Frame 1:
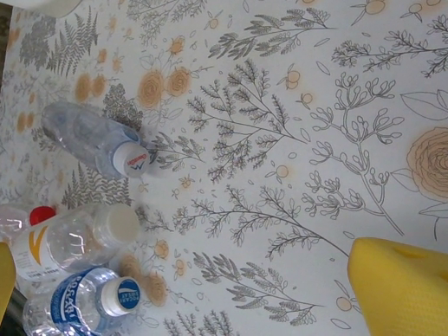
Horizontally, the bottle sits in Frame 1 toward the left.
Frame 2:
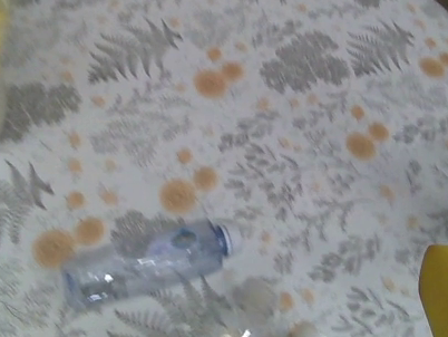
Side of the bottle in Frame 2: left.
